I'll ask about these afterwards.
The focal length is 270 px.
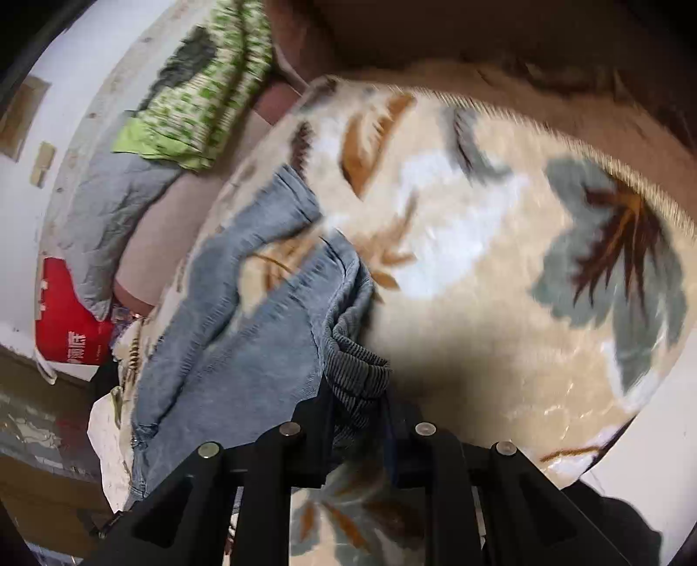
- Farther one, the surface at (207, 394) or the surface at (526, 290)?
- the surface at (207, 394)
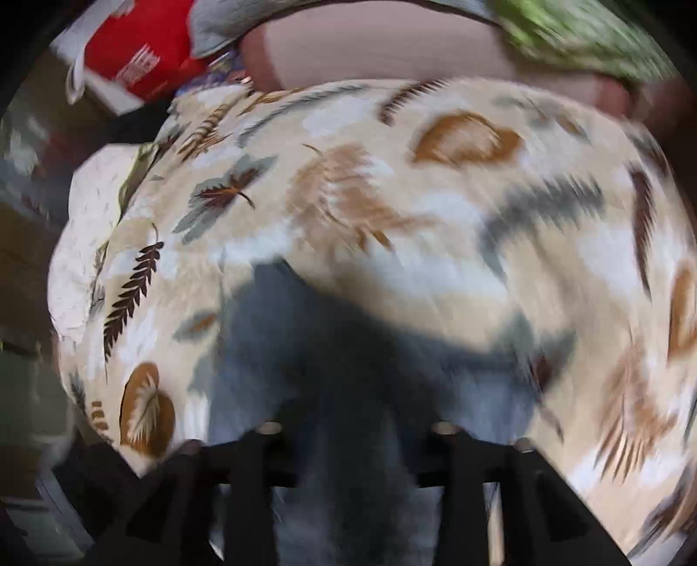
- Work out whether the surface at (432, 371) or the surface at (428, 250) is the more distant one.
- the surface at (428, 250)
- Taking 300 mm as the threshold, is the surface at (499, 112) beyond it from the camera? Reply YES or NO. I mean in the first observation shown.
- NO
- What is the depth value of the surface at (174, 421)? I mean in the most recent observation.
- about 223 mm
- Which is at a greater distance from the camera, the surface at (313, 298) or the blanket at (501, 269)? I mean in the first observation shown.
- the surface at (313, 298)
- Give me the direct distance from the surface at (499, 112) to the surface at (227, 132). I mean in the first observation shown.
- about 532 mm
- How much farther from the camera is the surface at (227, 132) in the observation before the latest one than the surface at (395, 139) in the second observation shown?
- 172 mm
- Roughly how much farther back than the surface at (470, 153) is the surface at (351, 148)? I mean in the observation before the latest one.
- about 99 mm
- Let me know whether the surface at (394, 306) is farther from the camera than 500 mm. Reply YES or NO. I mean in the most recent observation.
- NO
